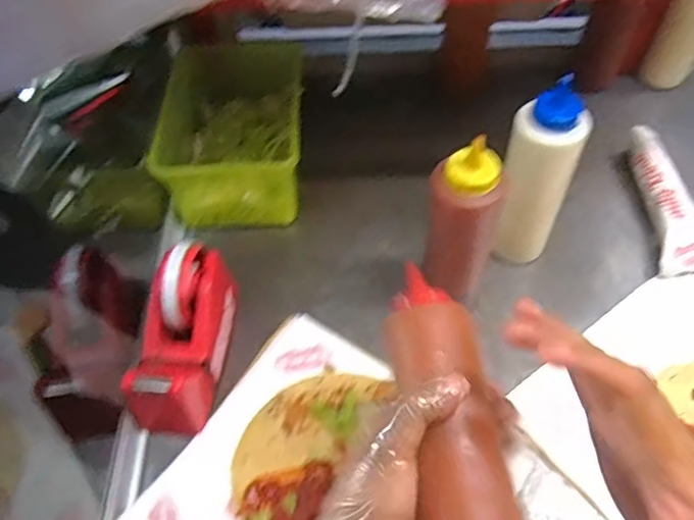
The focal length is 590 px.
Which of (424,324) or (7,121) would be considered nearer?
(424,324)

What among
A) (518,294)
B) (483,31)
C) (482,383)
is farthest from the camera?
(483,31)

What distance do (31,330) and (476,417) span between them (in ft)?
2.589

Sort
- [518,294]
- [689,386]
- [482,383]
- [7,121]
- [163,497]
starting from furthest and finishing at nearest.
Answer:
[7,121] → [518,294] → [689,386] → [163,497] → [482,383]

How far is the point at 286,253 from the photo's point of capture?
654mm

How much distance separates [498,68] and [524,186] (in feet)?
1.107

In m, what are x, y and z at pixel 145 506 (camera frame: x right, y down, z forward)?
(-0.167, 0.204, 0.486)

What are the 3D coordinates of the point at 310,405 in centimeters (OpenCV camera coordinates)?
(-3.3, 13.2, 53.2)

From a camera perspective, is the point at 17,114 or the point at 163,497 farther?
the point at 17,114

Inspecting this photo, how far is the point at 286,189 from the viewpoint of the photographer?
63.5 centimetres

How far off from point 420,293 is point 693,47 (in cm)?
62.8

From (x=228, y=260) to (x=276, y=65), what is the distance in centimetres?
25.7

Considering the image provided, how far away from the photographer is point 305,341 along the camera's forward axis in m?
0.572

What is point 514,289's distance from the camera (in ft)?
2.035

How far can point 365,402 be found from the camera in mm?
537

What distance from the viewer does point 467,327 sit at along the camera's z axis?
1.256ft

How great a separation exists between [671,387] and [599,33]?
1.557 ft

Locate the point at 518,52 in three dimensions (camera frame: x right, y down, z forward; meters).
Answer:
(0.236, -0.285, 0.806)

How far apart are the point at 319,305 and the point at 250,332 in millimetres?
75

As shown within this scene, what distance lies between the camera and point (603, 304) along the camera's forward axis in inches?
24.13

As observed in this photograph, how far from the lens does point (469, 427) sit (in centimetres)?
34.5

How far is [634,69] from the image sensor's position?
31.17 inches
